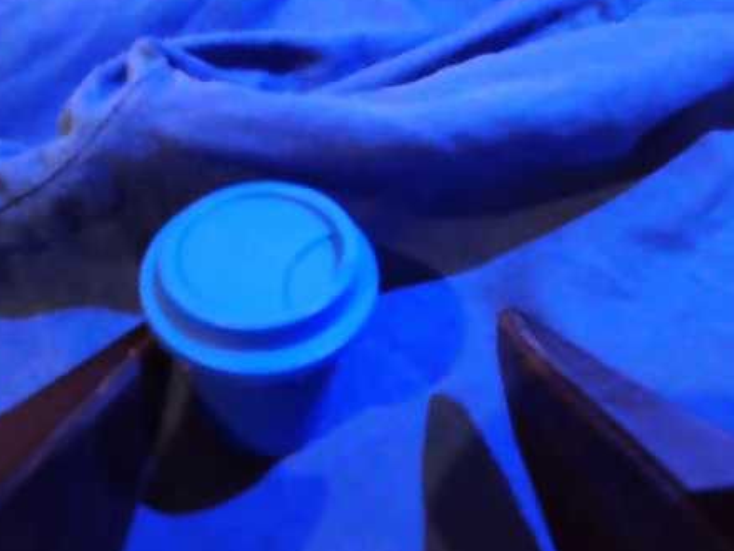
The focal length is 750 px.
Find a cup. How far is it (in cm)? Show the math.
Pixel: (259, 279)
Edge pixels: (200, 200), (328, 384)
Span in pixels = √((328 − 200)² + (384 − 200)²) = 224 px
Actual span ≈ 3.5 cm
Distance from the camera = focal length × actual span / span in pixels = 750 × 3.5 / 224 = 11.7 cm
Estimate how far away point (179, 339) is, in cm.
10.7
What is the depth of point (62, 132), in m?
0.129
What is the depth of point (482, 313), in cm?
15.5
